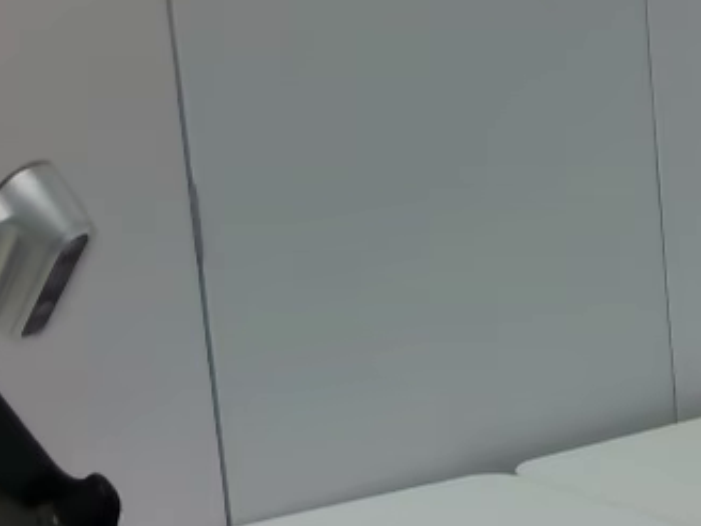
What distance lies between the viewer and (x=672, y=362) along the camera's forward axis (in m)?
1.033

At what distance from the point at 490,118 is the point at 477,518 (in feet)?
0.986

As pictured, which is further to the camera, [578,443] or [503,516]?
[578,443]

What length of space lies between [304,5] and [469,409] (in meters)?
0.313

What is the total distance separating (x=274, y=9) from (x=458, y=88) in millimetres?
149

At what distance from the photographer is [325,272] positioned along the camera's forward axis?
0.897 m

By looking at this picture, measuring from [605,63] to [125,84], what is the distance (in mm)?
376

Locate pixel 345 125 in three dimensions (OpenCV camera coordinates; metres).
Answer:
(-0.004, -0.096, 0.900)

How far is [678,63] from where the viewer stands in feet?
3.349

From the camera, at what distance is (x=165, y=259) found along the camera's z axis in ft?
2.783

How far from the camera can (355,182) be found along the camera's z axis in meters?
0.905

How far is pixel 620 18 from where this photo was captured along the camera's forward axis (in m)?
0.996

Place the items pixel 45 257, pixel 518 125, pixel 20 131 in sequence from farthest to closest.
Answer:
1. pixel 518 125
2. pixel 20 131
3. pixel 45 257

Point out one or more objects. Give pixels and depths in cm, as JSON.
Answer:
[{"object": "grey panelled wall", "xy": [430, 142], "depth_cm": 93.0}]

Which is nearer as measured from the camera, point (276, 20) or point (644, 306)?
point (276, 20)

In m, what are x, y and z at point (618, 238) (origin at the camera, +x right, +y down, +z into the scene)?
(0.210, -0.019, 1.004)

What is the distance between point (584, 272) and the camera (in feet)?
3.250

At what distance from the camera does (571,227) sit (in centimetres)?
98.4
